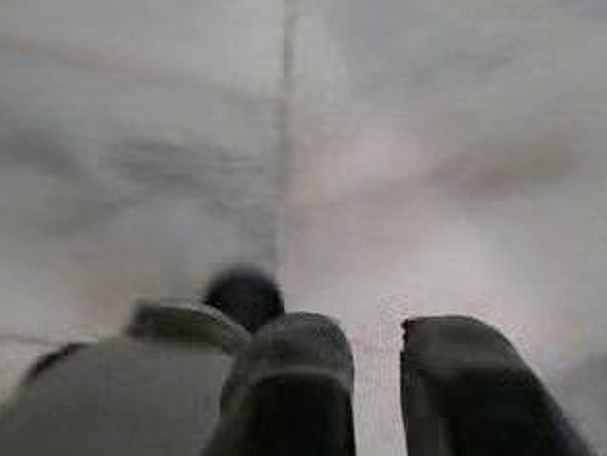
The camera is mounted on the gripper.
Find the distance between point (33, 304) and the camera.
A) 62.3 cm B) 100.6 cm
A)
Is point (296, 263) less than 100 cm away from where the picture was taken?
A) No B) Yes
B)
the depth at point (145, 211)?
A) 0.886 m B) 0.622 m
B)
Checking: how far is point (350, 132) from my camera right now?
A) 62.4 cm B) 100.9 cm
A)
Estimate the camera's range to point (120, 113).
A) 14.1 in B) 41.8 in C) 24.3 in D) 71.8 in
C)
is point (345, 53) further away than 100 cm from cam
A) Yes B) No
B)
